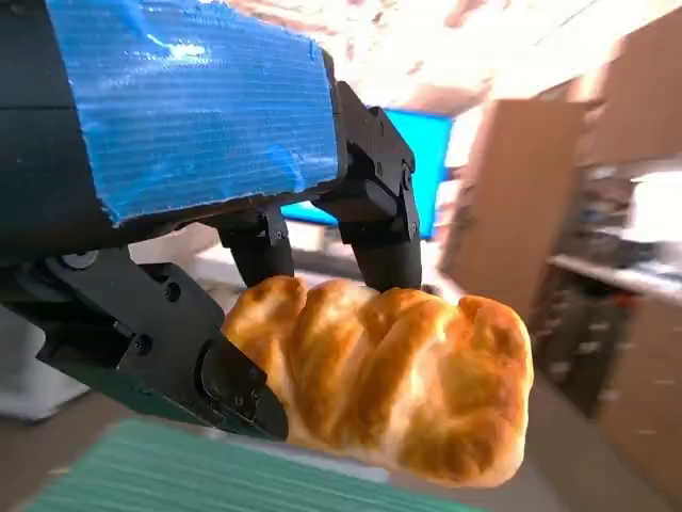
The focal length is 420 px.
depth of point (582, 422)
2.08 meters
Camera-wise, point (569, 337) or point (528, 282), which is closer?
Point (569, 337)
From the camera, how far is point (493, 53)?
4.37 meters
